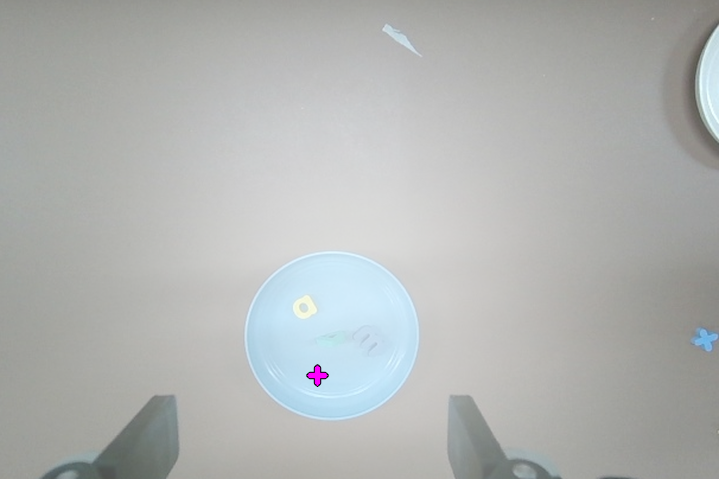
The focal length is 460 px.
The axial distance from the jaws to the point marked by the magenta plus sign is 37 centimetres.
